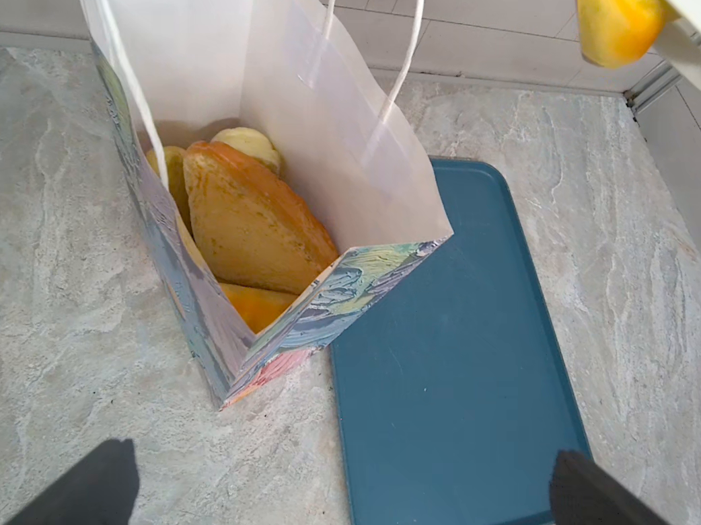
Need to align with the bag near (x=212, y=53): what's my horizontal and vertical correction?
(A) 91 millimeters right, then 32 millimeters down
(B) 91 millimeters left, then 32 millimeters up
(C) 91 millimeters left, then 32 millimeters down
(D) 91 millimeters right, then 32 millimeters up
(B) 91 millimeters left, then 32 millimeters up

how far is the blue tray near (x=455, y=394) away from the gripper tips
(A) 897 millimeters
(B) 409 millimeters
(C) 186 millimeters
(B) 409 millimeters

If I wanted my jaws lined up with the brown loaf near (x=266, y=247), how far would I slide sideways?
(A) 55 millimeters left
(B) 55 millimeters right
(A) 55 millimeters left

How much farther forward along the gripper's pointing direction is the bag near (x=212, y=53) than the fingertips?
(A) 26 millimeters
(B) 125 millimeters
(C) 57 millimeters
(D) 273 millimeters
(D) 273 millimeters

Along the line the hand is pointing, how far ahead of the fingertips does the brown loaf near (x=266, y=247) lie?
(A) 492 millimeters
(B) 1074 millimeters
(C) 225 millimeters
(D) 2346 millimeters
(C) 225 millimeters

